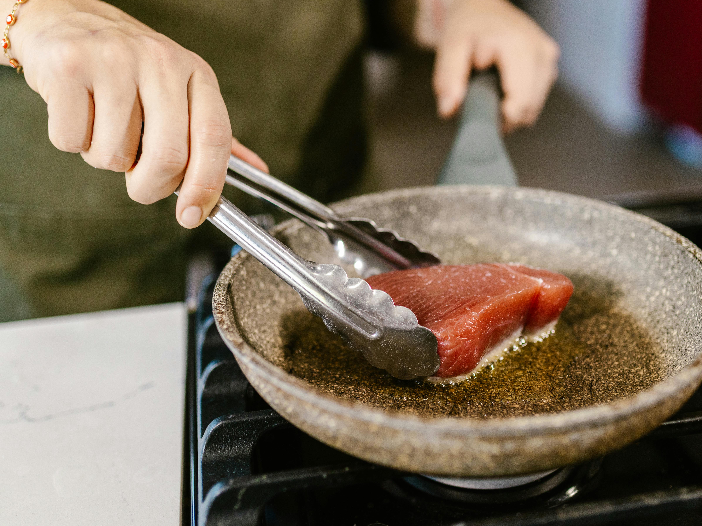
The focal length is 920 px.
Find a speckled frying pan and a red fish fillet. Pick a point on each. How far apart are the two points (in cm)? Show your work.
Speckled frying pan: pixel (524, 390), depth: about 49.6 cm
Red fish fillet: pixel (476, 306), depth: about 50.7 cm
Offset in the image plane: about 5.1 cm
Depth offset = 50.7 - 49.6 = 1.1 cm
Distance = sqrt(offset in the image plane^2 + depth offset^2) = sqrt(5.1^2 + 1.1^2) = 5.2 cm
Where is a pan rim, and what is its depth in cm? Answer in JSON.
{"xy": [488, 425], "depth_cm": 38.4}
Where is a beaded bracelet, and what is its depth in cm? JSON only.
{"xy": [15, 14], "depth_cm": 51.1}
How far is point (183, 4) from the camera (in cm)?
71.7
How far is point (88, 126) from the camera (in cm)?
46.9
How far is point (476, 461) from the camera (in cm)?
39.7
